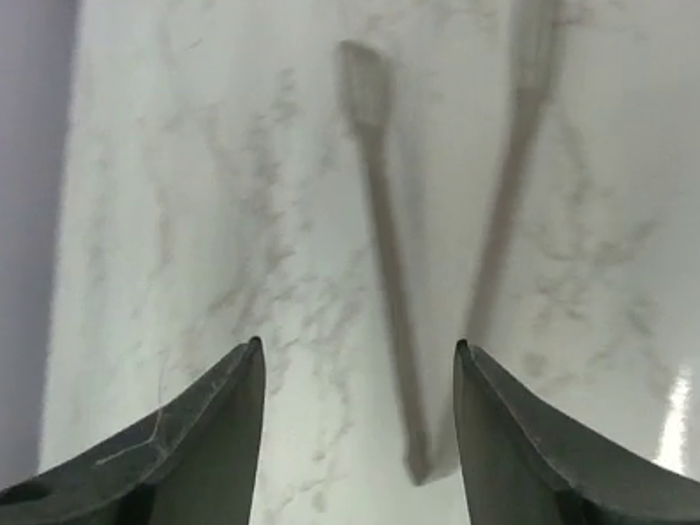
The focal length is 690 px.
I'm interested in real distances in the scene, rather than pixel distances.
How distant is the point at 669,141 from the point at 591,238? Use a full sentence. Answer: The distance of the point at 591,238 from the point at 669,141 is about 0.058 meters.
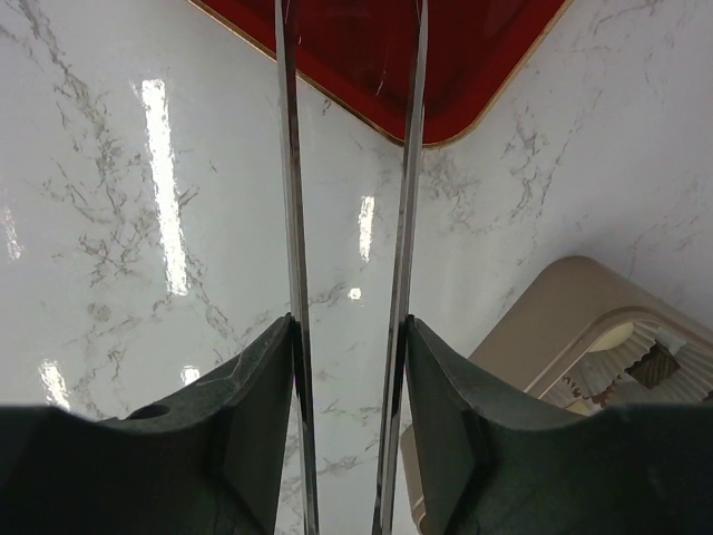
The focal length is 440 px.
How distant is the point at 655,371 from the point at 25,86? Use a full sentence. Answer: The distance of the point at 25,86 from the point at 655,371 is about 0.366 meters.
